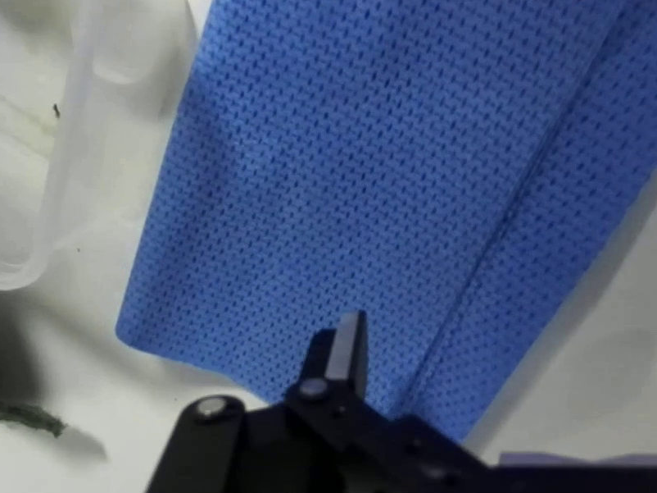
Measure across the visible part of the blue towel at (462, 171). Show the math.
Physical size ≈ 14.0 cm
Endpoints: (186, 85), (621, 221)
Size in the image = √((621 − 186)² + (221 − 85)²) = 456 px
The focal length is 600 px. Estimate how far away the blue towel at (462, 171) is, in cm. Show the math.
Depth = focal length × physical size / size in the image = 600 × 14.0 / 456 = 18.4 cm
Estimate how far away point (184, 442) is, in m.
0.100
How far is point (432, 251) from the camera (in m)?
0.186
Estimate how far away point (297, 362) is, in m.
0.218
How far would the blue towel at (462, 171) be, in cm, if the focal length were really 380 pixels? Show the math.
Depth = focal length × physical size / size in the image = 380 × 14.0 / 456 = 11.7 cm
